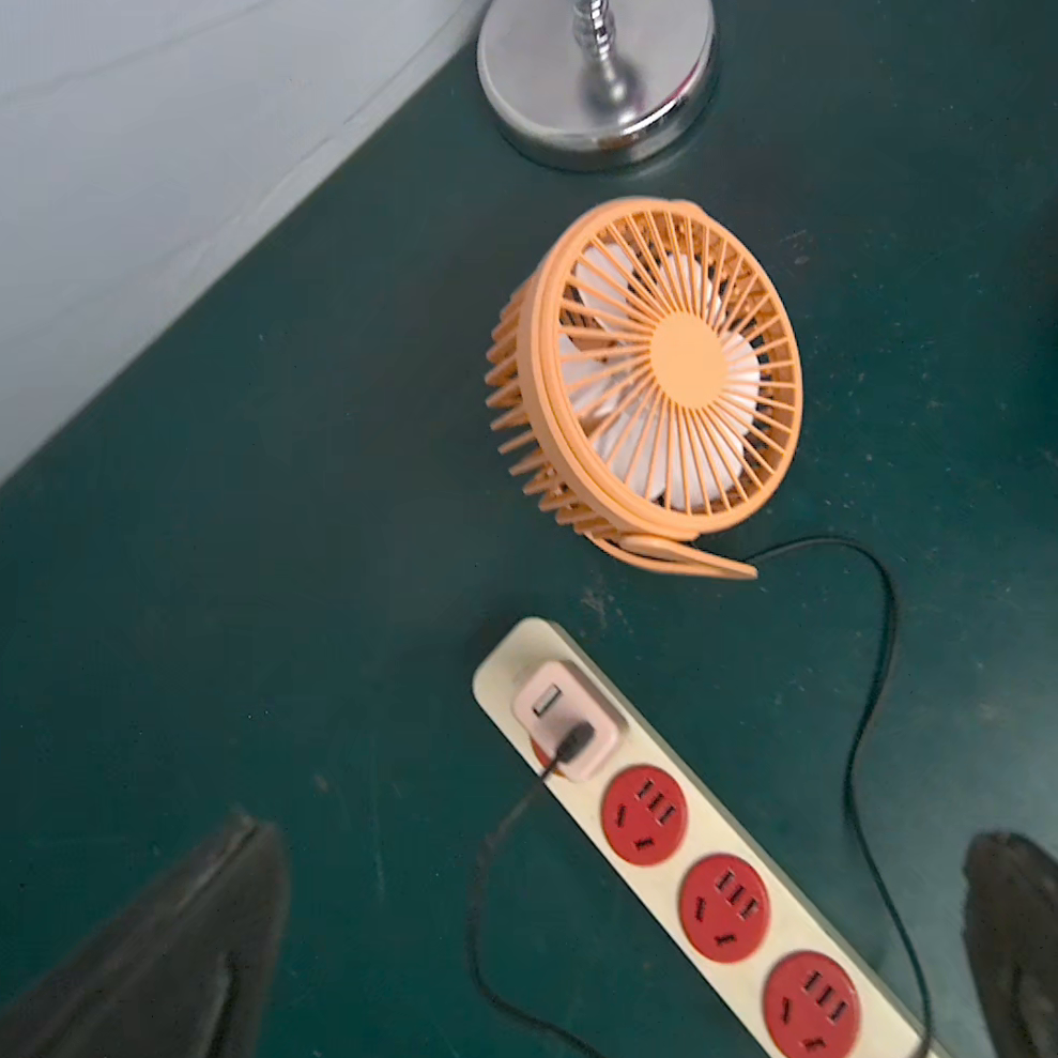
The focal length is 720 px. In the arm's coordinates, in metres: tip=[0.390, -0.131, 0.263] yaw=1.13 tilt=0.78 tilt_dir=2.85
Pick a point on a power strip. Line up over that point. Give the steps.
Power strip: at (773, 960)
Spot straight below the gripper: (707, 751)
Offset right in the picture ~ 0.025 m
Offset up in the picture ~ -0.069 m
Picture right, in the arm's axes = (cos(yaw), sin(yaw)) = (cos(1.13), sin(1.13)) = (0.427, 0.904)
Picture up, in the arm's axes = (-sin(yaw), cos(yaw)) = (-0.904, 0.427)
Move = offset right * picture right + offset up * picture up = 0.025 * (0.427, 0.904) + (-0.069) * (-0.904, 0.427) = (0.073, -0.007) m
New position = tip + move = (0.390, -0.131) + (0.073, -0.007) = (0.463, -0.138) m
Length of the move = sqrt(0.073**2 + (-0.007)**2) = 0.073 m
Lined up before the move (within 0.02 m)? 0.073 >= 0.02, so no
